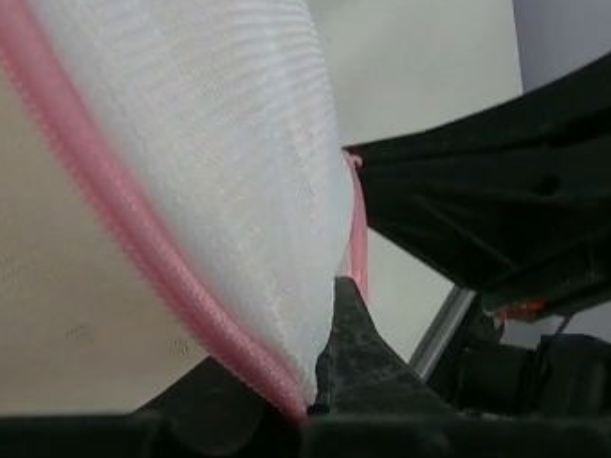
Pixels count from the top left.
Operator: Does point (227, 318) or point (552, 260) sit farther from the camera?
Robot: point (552, 260)
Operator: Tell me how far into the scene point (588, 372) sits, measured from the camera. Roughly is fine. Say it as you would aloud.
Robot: five hundred thirty-eight millimetres
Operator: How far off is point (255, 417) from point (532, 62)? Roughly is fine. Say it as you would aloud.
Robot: seven hundred twenty-four millimetres
